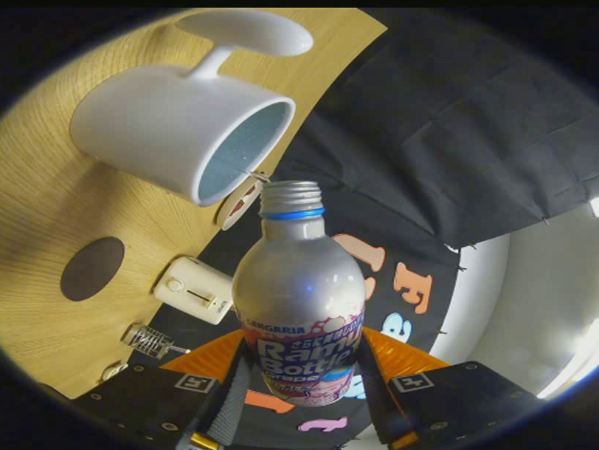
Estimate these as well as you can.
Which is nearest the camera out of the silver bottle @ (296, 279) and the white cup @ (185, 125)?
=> The white cup.
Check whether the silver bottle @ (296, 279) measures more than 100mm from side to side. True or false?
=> False.
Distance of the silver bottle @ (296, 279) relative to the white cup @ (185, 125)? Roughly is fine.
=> Just about 3in.
